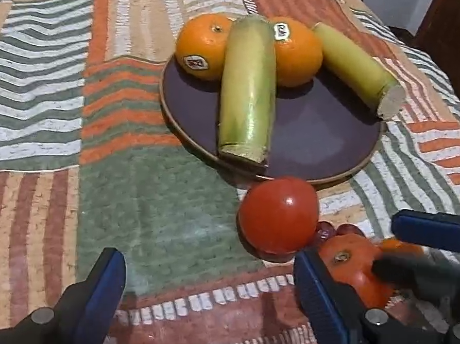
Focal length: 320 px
Query: Determine the physical width of the red tomato at (279, 210). [inches]
Result: Something like 1.8 inches.
Query: Distance of the red tomato at (279, 210) relative to the patchwork cloth at (24, 150) (inches)?
Result: 7.5 inches or so.
Query: What's the depth to the dark round plate (inches)?
Result: Roughly 9.7 inches from the viewpoint.
